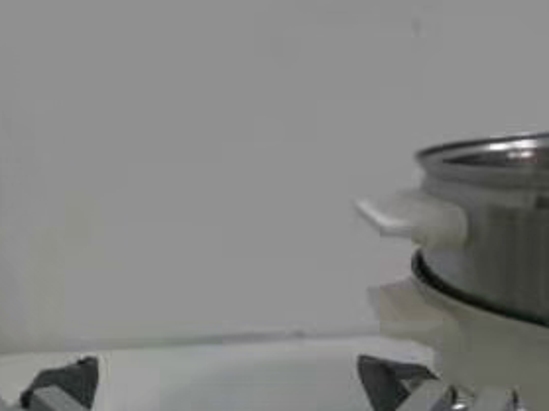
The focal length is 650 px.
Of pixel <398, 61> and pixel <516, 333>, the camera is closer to pixel <516, 333>.
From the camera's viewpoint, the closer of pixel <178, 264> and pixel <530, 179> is pixel <530, 179>.
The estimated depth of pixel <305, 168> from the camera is 69.8 cm.
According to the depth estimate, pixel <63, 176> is 68.3 cm from the camera.
